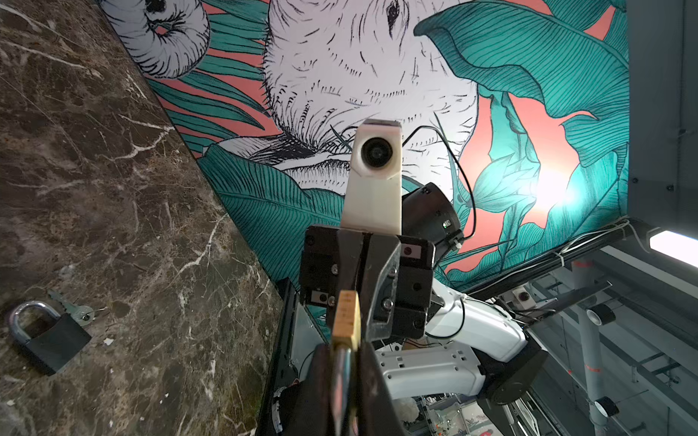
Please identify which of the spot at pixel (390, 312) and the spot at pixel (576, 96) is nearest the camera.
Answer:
the spot at pixel (390, 312)
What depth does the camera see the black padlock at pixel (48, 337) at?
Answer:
roughly 7.2 inches
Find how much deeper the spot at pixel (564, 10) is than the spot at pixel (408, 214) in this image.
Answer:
roughly 10.5 inches
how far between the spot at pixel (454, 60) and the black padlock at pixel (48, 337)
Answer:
roughly 27.7 inches
